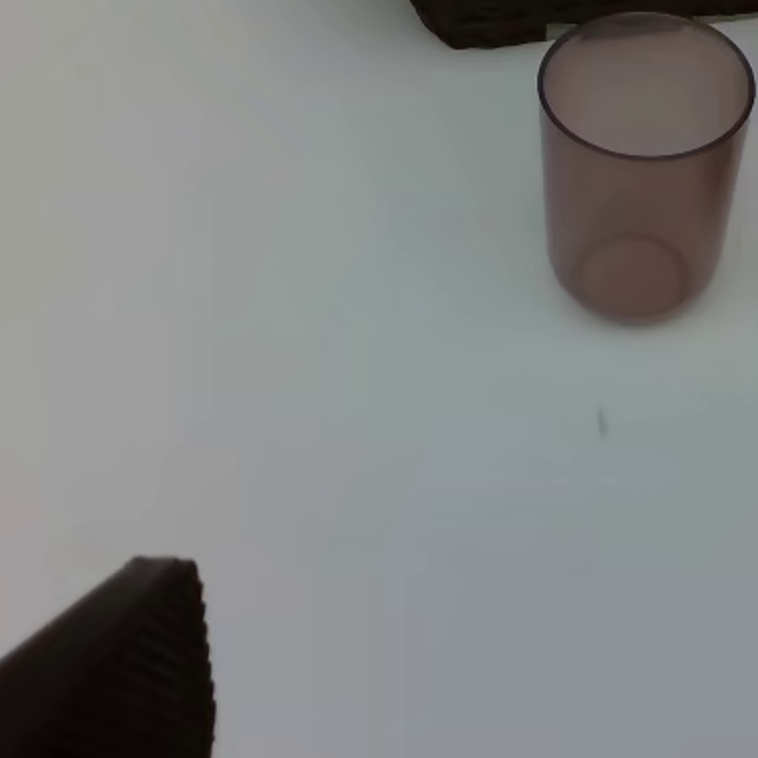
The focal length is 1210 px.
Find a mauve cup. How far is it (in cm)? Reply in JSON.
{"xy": [643, 168], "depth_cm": 39.1}
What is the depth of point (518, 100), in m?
0.547
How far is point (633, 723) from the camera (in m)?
0.369
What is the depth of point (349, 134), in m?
0.534
